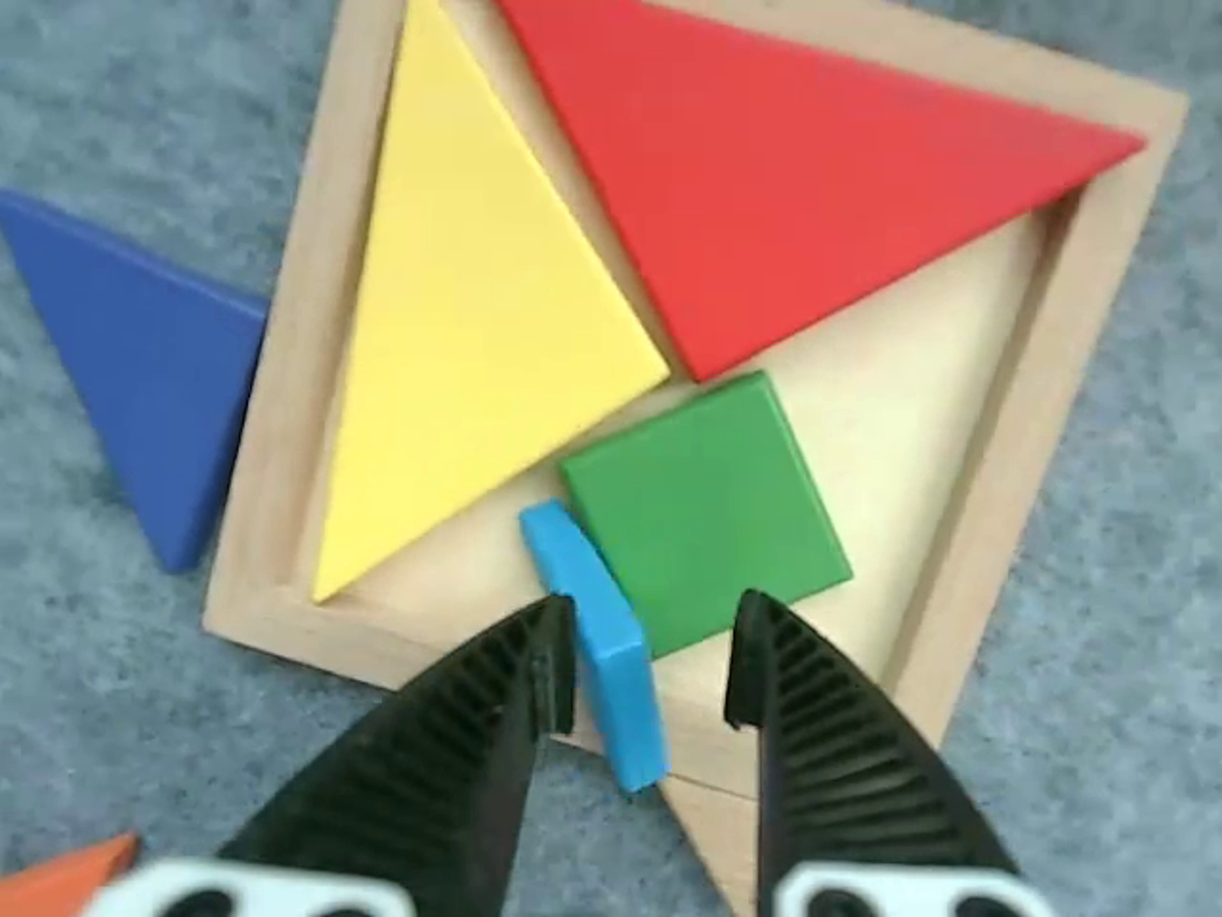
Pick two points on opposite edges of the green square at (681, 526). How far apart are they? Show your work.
Actual size ~ 3.4 cm
Opposite edges: (606, 560), (809, 471)
Size in the image = sqrt((809 - 606)**2 + (560 - 471)**2) = 222 px
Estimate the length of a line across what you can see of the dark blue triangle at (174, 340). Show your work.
Actual size ~ 3.2 cm
Opposite edges: (77, 387), (260, 300)
Size in the image = sqrt((260 - 77)**2 + (387 - 300)**2) = 203 px
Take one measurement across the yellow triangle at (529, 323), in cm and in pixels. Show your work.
Actual size ~ 4.5 cm
Opposite edges: (357, 297), (650, 342)
Size in the image = sqrt((650 - 357)**2 + (342 - 297)**2) = 296 px
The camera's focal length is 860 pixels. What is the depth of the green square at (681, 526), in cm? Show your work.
Distance = focal length * actual size / size in the image = 860 * 3.4 / 222 = 13.2 cm
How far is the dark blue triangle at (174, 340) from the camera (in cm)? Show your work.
Distance = focal length * actual size / size in the image = 860 * 3.2 / 203 = 13.6 cm
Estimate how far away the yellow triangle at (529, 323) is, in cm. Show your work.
Distance = focal length * actual size / size in the image = 860 * 4.5 / 296 = 13.1 cm
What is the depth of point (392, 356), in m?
0.13
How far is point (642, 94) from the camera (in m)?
0.12
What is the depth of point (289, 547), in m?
0.14
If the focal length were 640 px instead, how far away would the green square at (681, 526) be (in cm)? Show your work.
Distance = focal length * actual size / size in the image = 640 * 3.4 / 222 = 9.8 cm
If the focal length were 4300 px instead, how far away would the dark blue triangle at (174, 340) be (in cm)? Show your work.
Distance = focal length * actual size / size in the image = 4300 * 3.2 / 203 = 67.8 cm
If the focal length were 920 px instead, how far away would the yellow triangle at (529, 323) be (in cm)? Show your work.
Distance = focal length * actual size / size in the image = 920 * 4.5 / 296 = 14.0 cm
